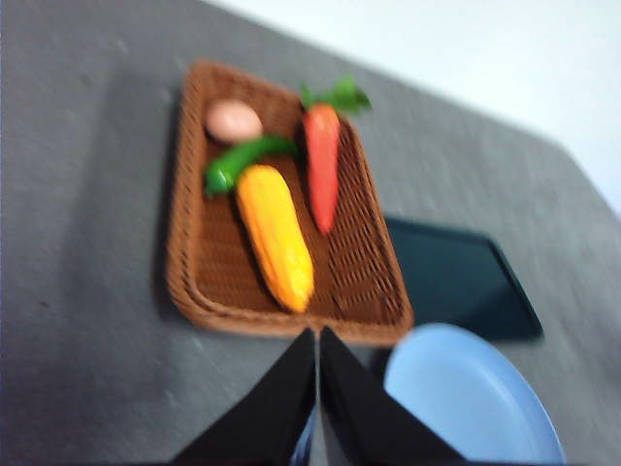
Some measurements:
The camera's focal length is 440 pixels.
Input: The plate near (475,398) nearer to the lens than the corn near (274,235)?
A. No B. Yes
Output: A
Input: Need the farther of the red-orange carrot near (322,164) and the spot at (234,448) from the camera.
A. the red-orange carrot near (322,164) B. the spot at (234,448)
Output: A
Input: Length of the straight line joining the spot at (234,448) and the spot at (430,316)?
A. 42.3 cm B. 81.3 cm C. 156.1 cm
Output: A
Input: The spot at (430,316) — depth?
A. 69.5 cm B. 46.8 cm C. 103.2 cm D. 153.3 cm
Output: B
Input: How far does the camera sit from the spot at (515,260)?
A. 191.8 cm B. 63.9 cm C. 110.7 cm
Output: B
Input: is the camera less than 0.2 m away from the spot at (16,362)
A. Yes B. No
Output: B
